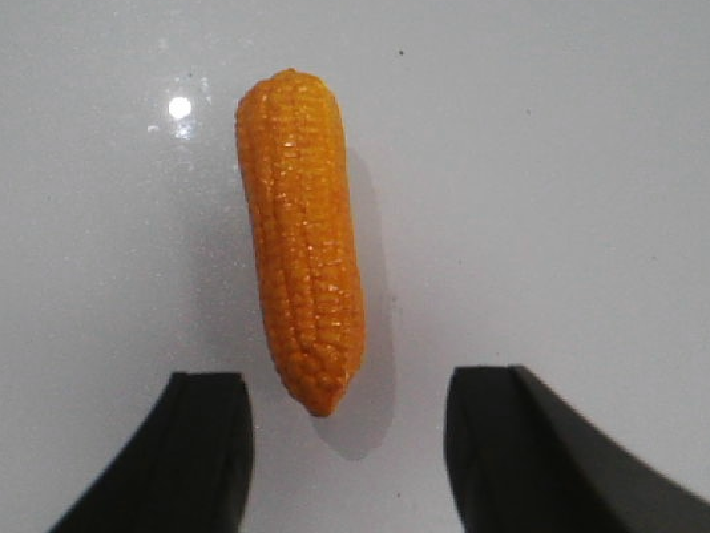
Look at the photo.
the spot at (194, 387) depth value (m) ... 0.105
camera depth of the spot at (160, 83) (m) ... 0.301
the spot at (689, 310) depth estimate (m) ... 0.269
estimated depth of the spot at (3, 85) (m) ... 0.303
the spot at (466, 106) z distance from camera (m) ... 0.294
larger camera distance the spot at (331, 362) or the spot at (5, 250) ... spot at (5, 250)
